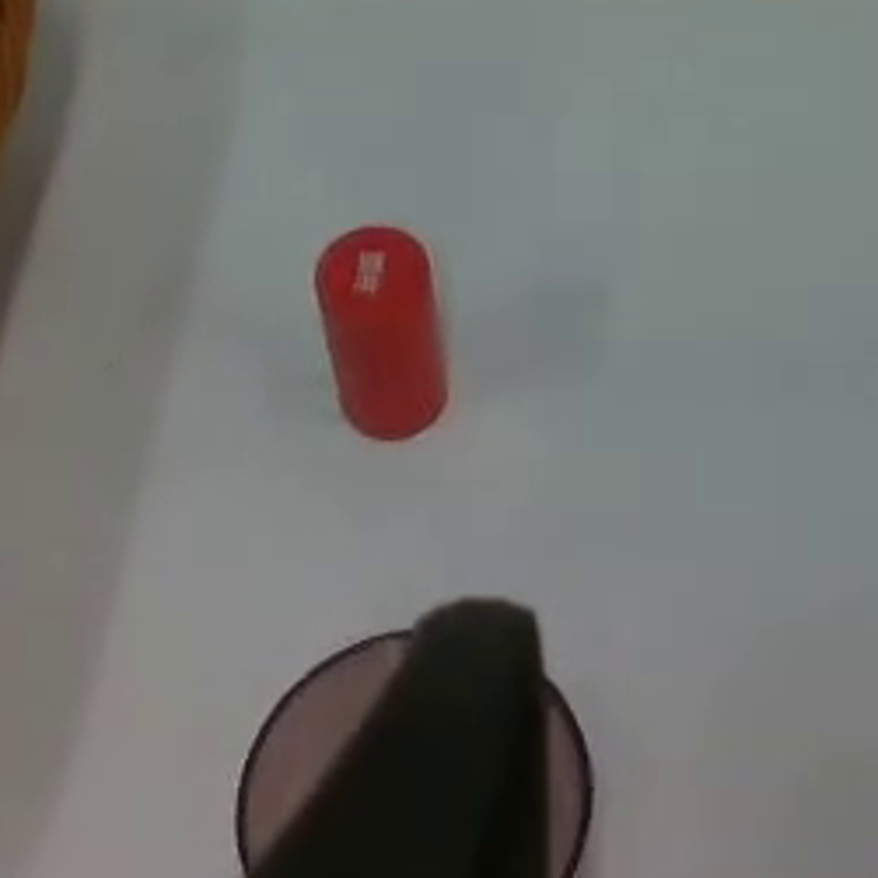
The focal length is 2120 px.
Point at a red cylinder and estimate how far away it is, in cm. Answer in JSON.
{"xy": [372, 288], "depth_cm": 52.9}
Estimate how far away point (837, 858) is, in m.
0.503
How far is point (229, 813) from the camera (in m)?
0.512
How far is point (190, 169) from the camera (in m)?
0.635
